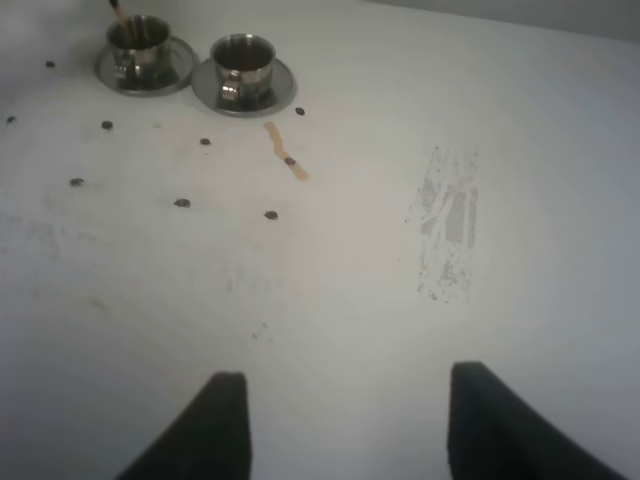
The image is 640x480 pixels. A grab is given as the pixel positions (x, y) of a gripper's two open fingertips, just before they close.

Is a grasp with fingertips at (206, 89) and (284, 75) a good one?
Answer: Yes

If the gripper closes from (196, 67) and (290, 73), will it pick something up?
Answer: Yes

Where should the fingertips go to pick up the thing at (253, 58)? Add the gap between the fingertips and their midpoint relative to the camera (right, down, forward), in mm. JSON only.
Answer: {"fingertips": [[201, 83], [285, 76]], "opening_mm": 80, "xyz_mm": [-74, -154, 583]}

